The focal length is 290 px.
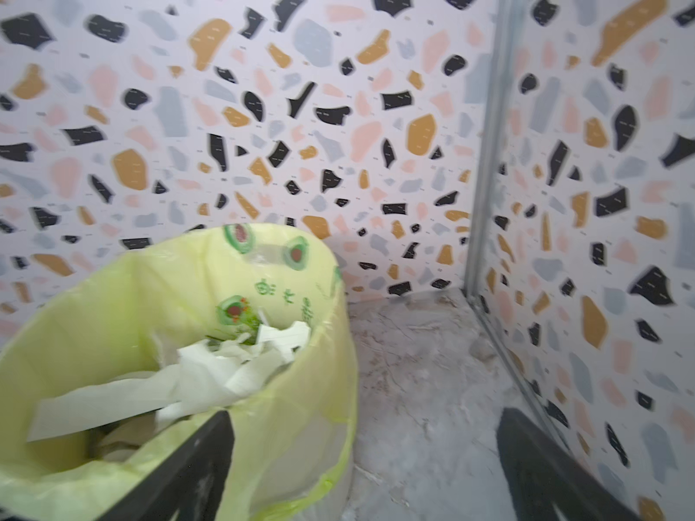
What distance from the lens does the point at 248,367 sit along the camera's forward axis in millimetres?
300

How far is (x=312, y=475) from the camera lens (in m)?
0.225

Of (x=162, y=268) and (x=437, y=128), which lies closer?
(x=162, y=268)

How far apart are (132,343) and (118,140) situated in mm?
342

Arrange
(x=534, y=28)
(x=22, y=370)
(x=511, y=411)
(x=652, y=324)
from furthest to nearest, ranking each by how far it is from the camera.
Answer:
(x=534, y=28) → (x=652, y=324) → (x=22, y=370) → (x=511, y=411)

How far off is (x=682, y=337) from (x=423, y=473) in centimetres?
32.6

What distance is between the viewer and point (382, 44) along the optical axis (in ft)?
1.436

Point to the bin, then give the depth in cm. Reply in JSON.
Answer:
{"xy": [92, 293], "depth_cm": 30.3}

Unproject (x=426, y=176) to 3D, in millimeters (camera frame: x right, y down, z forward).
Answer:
(154, -150, 550)

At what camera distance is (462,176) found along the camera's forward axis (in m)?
0.554

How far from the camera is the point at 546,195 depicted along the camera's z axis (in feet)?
1.386

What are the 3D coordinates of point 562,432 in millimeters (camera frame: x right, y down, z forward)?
(342, 253, 437)

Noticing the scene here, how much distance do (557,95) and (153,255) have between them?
0.551 meters

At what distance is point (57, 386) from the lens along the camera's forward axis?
0.261 metres

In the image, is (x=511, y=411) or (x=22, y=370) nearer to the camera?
(x=511, y=411)

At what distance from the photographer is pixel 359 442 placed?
1.432ft

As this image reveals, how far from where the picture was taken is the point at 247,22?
42.6cm

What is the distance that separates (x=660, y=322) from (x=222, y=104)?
63.0cm
